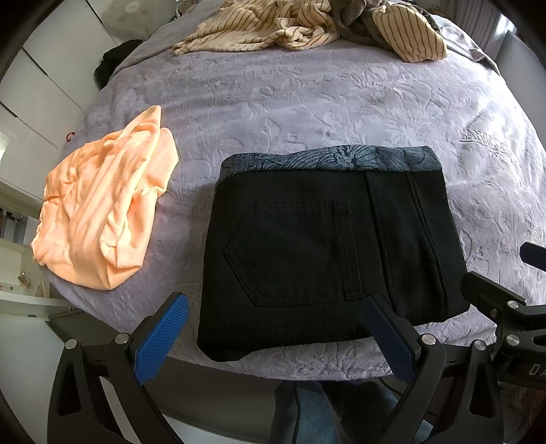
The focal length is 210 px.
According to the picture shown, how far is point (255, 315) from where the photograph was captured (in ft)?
0.563

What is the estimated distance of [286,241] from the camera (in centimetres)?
19.3

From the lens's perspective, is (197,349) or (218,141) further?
(218,141)

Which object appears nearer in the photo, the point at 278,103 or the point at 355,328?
the point at 355,328

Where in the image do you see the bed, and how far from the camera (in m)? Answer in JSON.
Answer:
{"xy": [341, 109], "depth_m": 0.296}

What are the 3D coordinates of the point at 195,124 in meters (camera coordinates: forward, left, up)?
(0.325, 0.140, 0.193)

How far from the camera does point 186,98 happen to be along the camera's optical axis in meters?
0.353

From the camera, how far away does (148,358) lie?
2.53 inches

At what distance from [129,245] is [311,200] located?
25.2 cm

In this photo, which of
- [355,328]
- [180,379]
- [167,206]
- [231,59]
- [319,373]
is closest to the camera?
[355,328]

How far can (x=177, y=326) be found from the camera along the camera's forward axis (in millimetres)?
95

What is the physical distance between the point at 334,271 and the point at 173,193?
24.6cm

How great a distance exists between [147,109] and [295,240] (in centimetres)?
43.9

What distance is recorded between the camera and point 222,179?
0.229 metres

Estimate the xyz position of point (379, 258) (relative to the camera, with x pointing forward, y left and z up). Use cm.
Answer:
(18.0, -10.1, -2.5)

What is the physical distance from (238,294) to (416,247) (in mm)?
180

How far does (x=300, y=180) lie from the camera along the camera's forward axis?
21.0 centimetres

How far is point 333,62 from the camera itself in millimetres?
325
